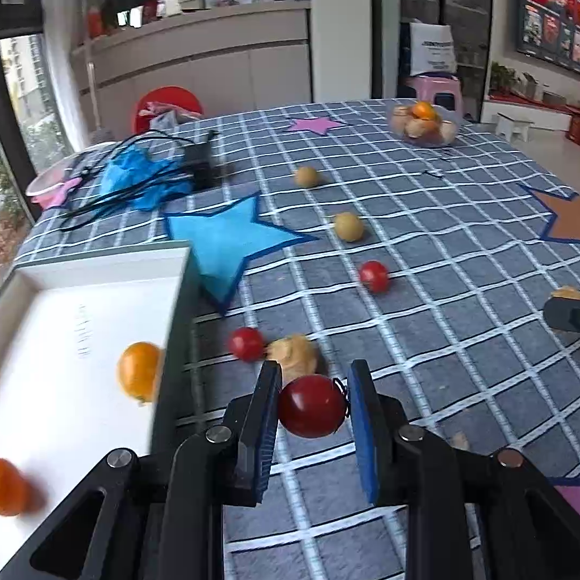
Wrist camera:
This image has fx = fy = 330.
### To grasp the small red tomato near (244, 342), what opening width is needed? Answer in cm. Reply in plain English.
Best guess: 2.2cm.

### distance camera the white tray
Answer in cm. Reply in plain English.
Depth: 17.2cm.

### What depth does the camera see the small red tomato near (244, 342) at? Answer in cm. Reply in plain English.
Maybe 19.6cm.

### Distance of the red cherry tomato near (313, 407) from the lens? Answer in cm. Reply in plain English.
Around 10.4cm.

